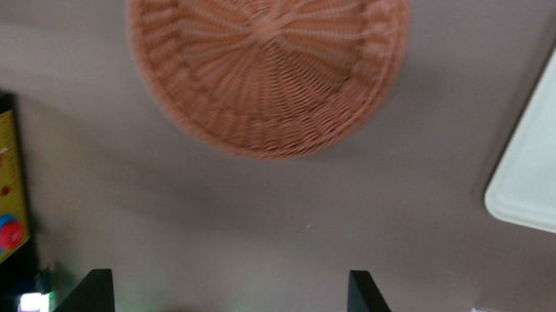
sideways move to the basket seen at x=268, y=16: Right 19 mm
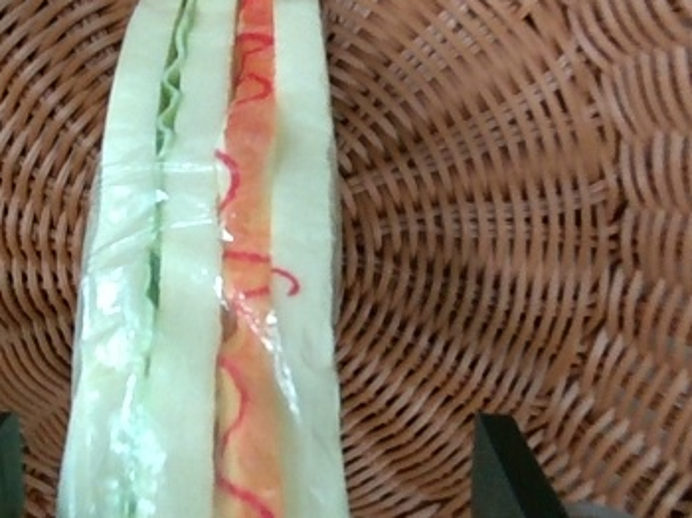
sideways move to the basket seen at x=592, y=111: Right 89 mm
